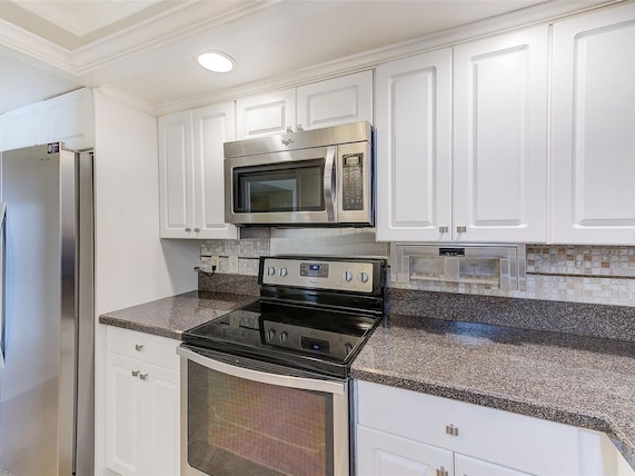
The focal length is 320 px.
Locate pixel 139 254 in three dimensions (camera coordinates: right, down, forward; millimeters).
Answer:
(-1047, 95, 1903)

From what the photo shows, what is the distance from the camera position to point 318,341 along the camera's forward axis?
1318 mm

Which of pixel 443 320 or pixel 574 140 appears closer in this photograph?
pixel 574 140

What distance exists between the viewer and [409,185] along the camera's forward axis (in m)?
1.39

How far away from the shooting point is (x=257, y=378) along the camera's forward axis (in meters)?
1.22

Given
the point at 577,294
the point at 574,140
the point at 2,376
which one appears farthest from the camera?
the point at 2,376

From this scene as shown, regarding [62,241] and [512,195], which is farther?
[62,241]

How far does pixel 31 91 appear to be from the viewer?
176cm

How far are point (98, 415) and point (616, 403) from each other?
213 cm

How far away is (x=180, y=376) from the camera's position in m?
1.43

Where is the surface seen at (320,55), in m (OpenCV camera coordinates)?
(0.01, -0.83, 1.46)

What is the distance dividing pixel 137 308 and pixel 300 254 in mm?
971

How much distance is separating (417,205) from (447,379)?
0.69 metres

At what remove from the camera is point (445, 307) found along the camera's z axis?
1569 mm

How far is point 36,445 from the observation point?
164cm

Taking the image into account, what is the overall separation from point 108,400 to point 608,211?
7.65ft

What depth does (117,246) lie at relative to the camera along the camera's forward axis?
1.77m

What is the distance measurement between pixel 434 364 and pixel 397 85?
1128mm

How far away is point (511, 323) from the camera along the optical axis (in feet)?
4.77

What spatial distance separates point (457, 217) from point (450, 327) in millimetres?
518

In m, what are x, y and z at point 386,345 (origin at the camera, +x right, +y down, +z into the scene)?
(0.27, 0.42, 1.27)

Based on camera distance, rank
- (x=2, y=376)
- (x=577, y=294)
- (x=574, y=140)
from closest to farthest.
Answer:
1. (x=574, y=140)
2. (x=577, y=294)
3. (x=2, y=376)

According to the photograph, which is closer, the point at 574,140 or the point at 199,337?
the point at 574,140
